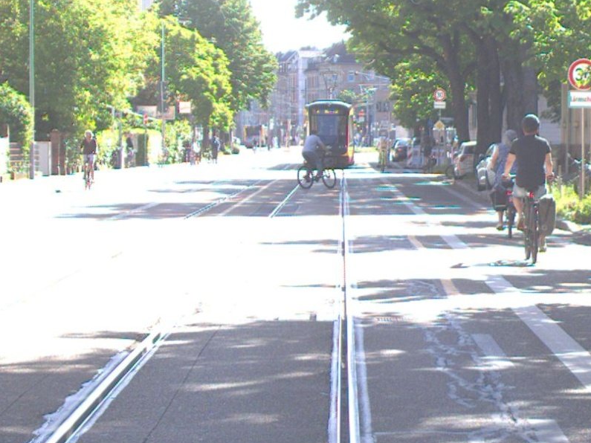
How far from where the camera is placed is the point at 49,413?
45.1 ft

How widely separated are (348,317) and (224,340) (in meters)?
2.11

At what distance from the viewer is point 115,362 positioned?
16.7 m

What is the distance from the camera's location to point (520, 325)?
20096mm

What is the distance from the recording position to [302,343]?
18067 millimetres

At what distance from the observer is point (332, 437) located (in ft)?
41.2

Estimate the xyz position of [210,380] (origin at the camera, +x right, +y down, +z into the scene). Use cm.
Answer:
(-52, 96, 1546)

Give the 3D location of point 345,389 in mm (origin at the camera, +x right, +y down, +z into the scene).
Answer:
(293, 976, 14888)

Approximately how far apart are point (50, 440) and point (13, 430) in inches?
20.0

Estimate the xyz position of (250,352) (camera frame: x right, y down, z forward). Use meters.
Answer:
(-0.30, 0.89, 17.36)

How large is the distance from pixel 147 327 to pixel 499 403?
577 cm

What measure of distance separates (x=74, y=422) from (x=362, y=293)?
36.4 feet

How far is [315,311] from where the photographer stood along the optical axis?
21.5 metres

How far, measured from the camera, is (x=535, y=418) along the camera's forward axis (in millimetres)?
13691

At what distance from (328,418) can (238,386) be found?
180 centimetres

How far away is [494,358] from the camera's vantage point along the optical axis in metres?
17.7

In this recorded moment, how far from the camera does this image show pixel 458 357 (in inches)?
672
